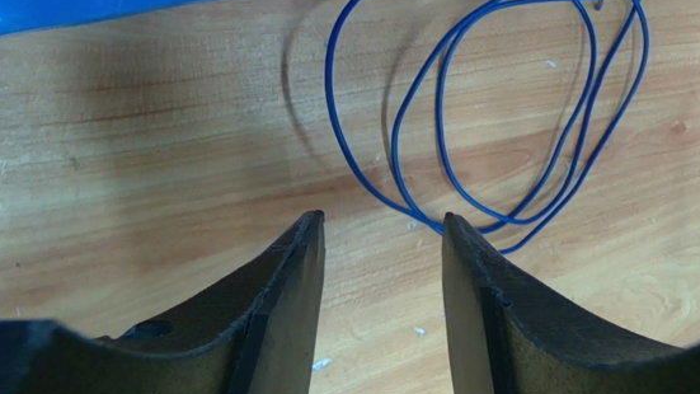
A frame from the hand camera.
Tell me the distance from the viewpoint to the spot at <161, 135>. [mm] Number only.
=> 140
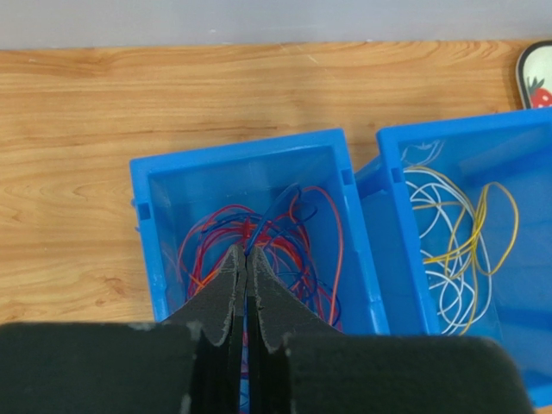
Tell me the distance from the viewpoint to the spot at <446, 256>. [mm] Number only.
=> 380
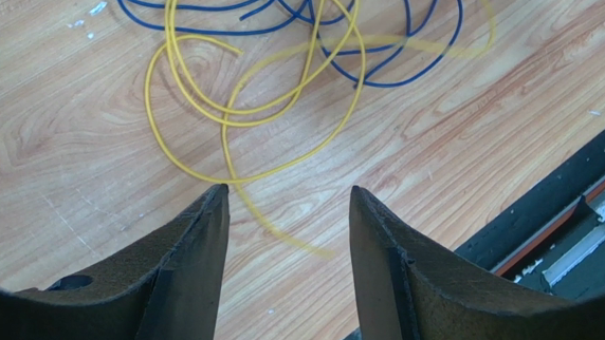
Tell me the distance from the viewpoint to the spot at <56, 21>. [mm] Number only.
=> 203
